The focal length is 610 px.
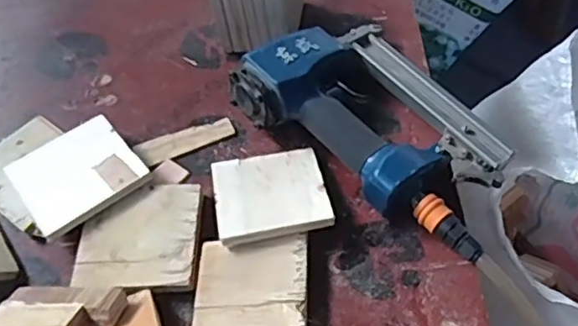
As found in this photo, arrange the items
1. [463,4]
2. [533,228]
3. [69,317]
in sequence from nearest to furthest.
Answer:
[69,317], [533,228], [463,4]

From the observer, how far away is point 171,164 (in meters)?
0.573

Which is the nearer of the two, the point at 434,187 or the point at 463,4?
the point at 434,187

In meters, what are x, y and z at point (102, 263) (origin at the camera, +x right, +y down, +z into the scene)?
(-0.140, 0.077, 0.510)

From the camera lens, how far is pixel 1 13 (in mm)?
709

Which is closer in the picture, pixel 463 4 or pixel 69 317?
pixel 69 317

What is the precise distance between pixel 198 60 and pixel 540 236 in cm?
57.5

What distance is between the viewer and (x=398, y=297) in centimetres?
48.4

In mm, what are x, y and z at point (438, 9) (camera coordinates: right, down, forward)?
(272, -278, 1078)

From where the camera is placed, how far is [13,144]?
1.933 ft

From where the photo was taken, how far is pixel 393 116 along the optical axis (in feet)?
1.914

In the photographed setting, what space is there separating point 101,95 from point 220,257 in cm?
23.1

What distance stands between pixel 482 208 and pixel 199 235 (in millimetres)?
257

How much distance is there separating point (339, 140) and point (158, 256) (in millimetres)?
174

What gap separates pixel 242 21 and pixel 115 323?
30.3cm

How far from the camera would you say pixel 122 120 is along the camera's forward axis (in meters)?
0.611

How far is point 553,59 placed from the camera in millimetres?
700

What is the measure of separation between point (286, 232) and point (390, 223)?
0.090 m

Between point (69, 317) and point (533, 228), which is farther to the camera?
point (533, 228)

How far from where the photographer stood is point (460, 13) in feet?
3.511

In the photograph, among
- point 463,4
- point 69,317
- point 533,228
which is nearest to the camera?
point 69,317

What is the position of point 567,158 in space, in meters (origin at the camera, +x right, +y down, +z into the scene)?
(0.332, -0.005, 0.690)

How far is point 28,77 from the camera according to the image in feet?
2.144
